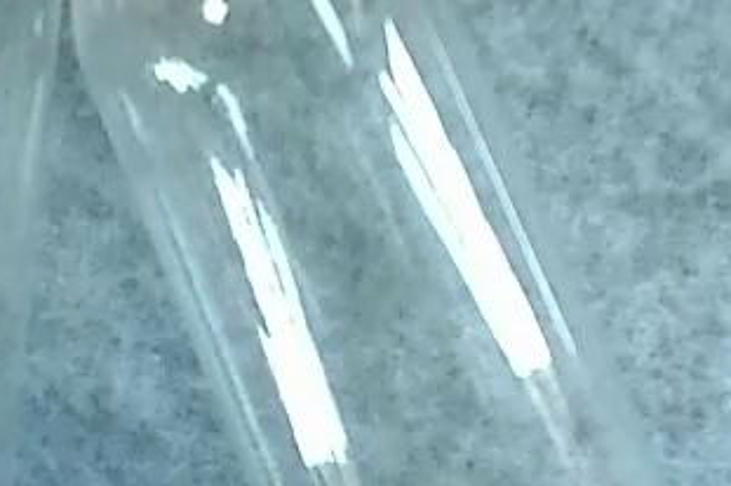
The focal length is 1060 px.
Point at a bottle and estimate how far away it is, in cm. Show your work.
Position in the image: (431, 428)
Edges: (181, 307), (519, 177)
Size in the image = sqrt((519 - 181)**2 + (307 - 177)**2) = 362 px
Real size ~ 5.0 cm
Depth = focal length * real size / size in the image = 1060 * 5.0 / 362 = 14.6 cm
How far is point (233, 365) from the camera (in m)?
0.137
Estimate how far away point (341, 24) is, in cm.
14.4
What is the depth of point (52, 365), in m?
0.135
